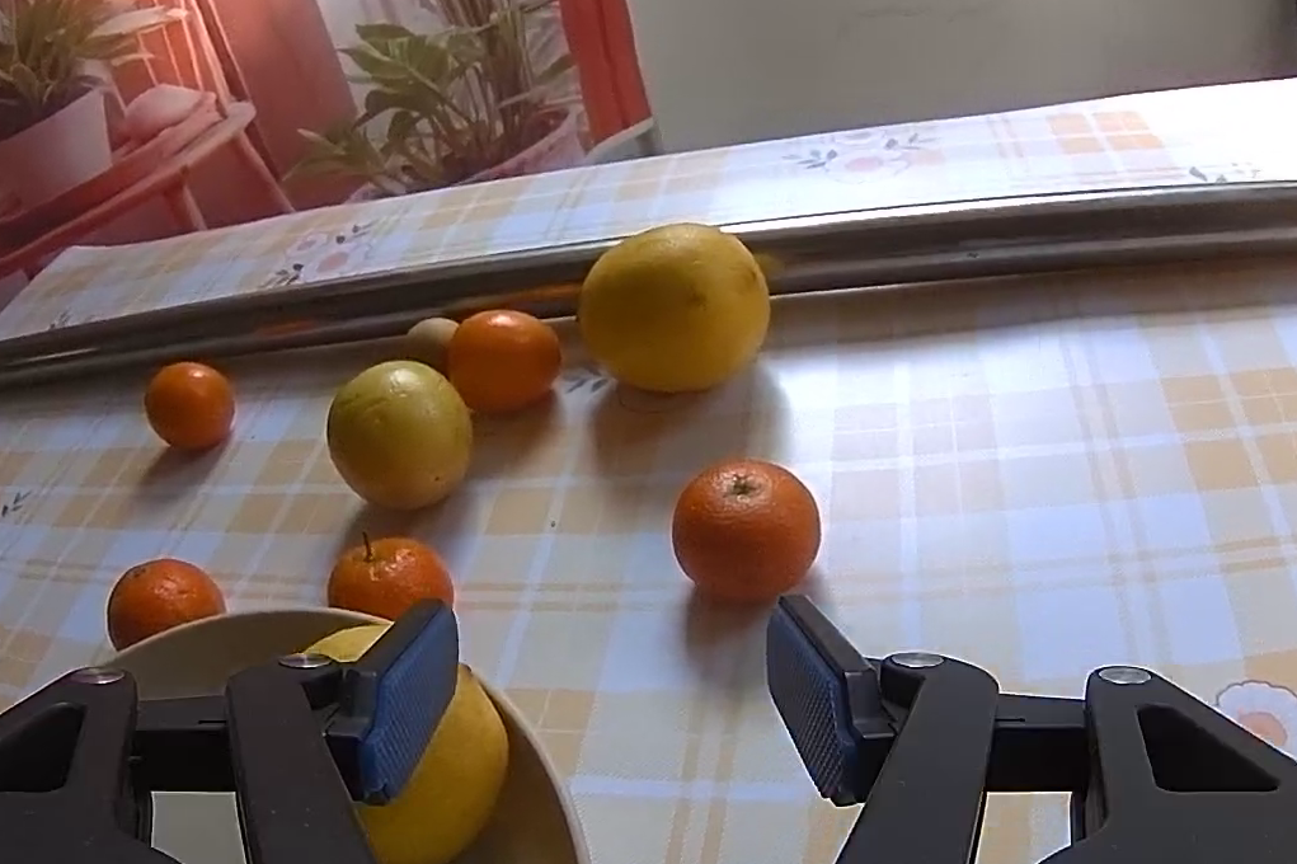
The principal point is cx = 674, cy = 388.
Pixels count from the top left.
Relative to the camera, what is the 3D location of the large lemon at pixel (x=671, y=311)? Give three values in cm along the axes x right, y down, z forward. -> (1.8, -2.5, 28.7)
